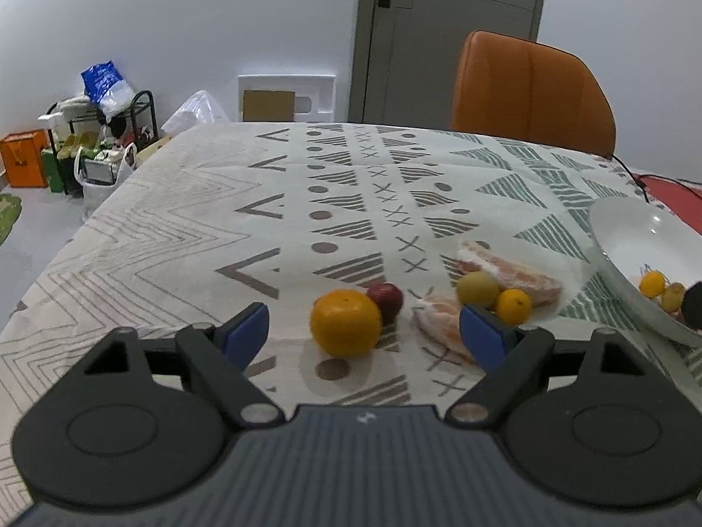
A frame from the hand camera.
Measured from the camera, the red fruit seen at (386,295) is 20.9 centimeters away.
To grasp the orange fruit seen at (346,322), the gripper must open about 3.8 centimeters.
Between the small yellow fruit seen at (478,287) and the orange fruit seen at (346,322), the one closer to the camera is the orange fruit.
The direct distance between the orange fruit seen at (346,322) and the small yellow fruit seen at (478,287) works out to 9.5 centimeters.
